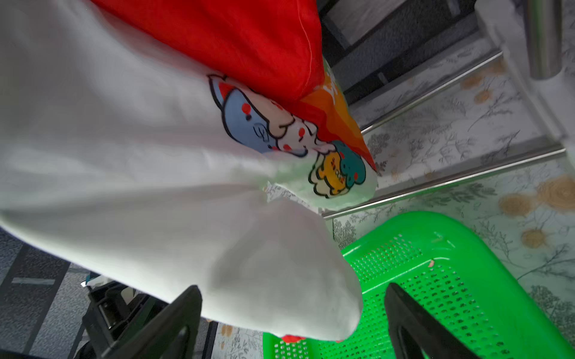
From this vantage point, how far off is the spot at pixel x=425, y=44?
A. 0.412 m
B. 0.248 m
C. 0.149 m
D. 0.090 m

A. 0.412 m

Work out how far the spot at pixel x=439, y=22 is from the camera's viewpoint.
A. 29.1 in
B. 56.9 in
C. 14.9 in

C. 14.9 in

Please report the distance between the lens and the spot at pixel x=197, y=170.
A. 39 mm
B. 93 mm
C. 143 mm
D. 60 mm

C. 143 mm

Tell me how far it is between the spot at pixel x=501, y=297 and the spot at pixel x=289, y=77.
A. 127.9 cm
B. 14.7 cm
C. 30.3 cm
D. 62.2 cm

C. 30.3 cm

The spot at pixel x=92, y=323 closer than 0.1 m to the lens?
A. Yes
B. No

B. No

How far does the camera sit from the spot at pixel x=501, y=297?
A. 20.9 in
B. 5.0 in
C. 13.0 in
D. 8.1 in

D. 8.1 in

